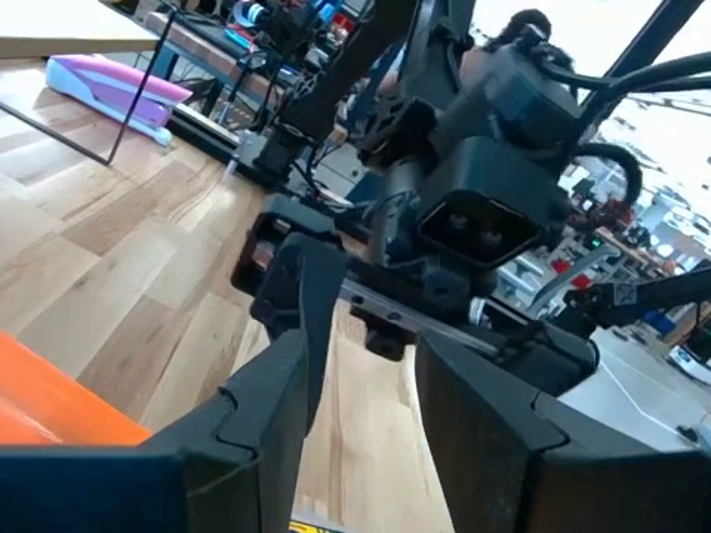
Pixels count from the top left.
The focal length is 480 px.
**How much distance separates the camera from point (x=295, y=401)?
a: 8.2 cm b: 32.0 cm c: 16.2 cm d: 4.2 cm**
a

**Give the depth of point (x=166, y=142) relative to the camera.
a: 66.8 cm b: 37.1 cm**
a

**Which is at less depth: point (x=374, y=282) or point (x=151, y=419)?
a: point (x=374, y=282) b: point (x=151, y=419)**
a

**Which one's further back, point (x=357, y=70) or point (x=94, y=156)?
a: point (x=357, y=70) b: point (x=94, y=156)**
a

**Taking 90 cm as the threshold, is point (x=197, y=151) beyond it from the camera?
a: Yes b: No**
b

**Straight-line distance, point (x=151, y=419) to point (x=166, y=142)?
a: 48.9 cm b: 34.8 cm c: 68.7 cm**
a

